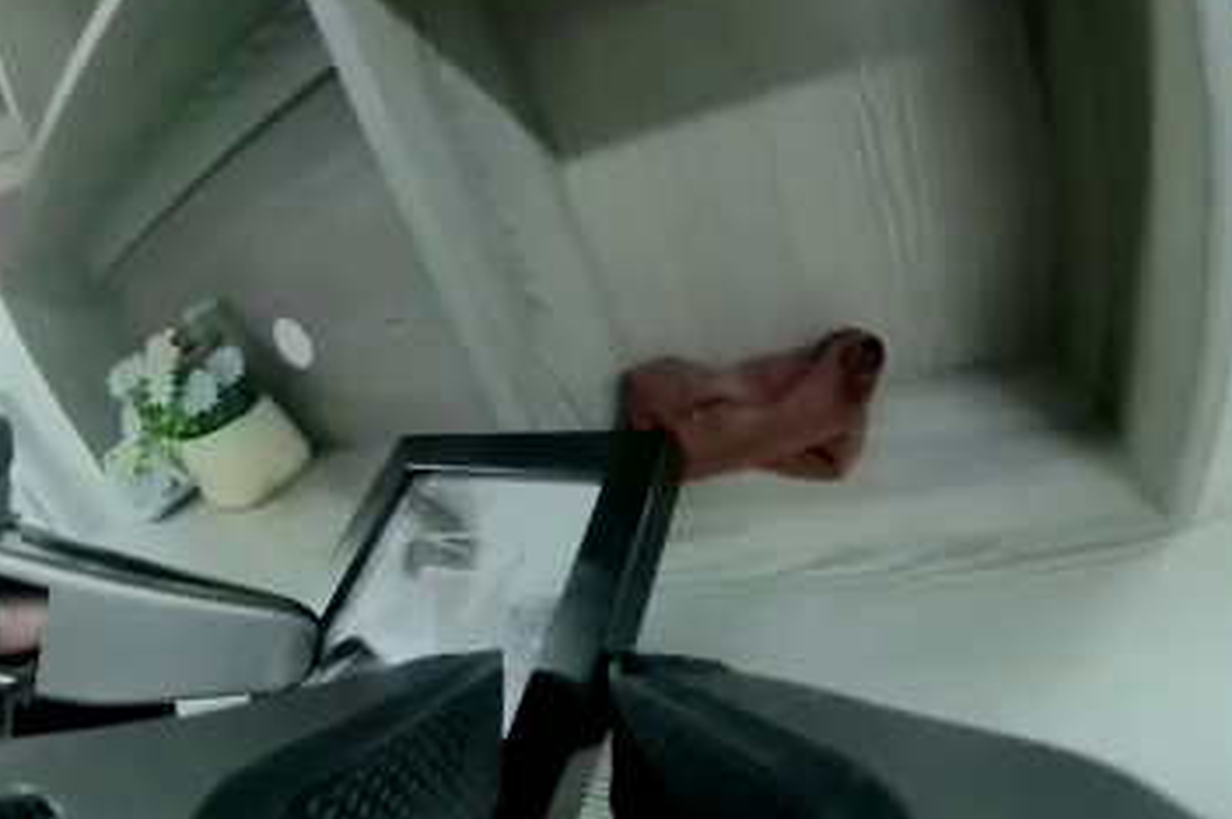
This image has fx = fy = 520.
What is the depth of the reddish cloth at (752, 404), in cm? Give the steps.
Physical span ≈ 12.3 cm
Edge pixels: (624, 404), (866, 404)
Span in pixels = 866 - 624 = 242 px
Depth = focal length · physical span / span in pixels = 520 · 12.3 / 242 = 26.4 cm
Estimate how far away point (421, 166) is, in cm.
18.0
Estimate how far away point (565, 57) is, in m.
0.253
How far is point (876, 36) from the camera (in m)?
0.193
